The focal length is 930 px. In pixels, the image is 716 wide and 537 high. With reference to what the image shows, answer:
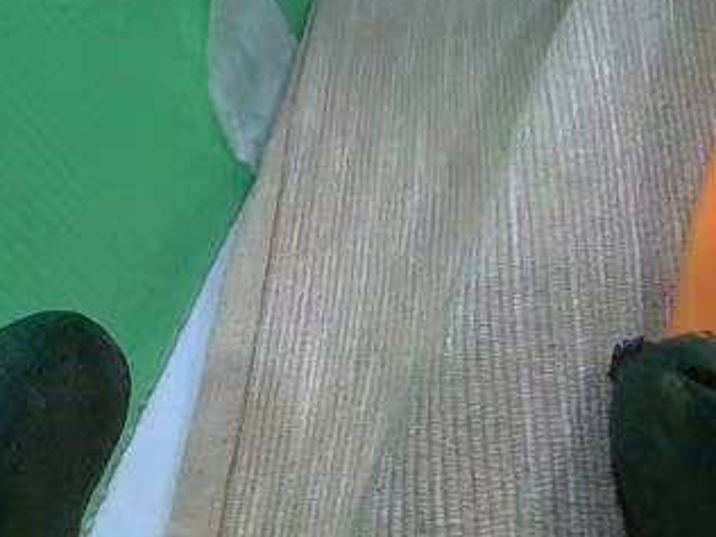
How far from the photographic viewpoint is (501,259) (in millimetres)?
121

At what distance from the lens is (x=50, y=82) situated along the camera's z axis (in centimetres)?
16.9

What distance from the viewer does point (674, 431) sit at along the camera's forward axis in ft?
0.282

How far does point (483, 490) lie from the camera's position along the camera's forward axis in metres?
0.099

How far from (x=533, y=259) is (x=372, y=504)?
3.8 centimetres

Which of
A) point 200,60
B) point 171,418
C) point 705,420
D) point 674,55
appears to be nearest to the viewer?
point 705,420

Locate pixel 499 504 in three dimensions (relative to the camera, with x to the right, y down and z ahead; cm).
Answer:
(1.5, 2.5, 9.8)

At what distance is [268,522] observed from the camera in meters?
0.146

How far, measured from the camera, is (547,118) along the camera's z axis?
0.453 ft

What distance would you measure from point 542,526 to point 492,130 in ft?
0.359

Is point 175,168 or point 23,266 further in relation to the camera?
point 175,168

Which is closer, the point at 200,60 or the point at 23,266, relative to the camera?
the point at 23,266

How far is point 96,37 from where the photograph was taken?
0.181 meters

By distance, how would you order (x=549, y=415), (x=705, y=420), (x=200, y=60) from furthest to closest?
(x=200, y=60)
(x=549, y=415)
(x=705, y=420)

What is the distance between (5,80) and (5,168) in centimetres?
1.6

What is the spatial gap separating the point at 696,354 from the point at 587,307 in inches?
1.01

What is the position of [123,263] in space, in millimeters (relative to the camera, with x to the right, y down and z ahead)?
(-46, -1, 179)

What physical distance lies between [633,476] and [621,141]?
0.183 feet

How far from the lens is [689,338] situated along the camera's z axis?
0.092 meters

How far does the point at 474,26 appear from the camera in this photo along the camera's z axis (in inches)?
8.52

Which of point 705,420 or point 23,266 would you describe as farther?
point 23,266

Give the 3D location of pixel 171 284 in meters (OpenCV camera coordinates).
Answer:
(-0.039, 0.003, 0.189)

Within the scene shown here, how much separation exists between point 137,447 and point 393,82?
10.0cm
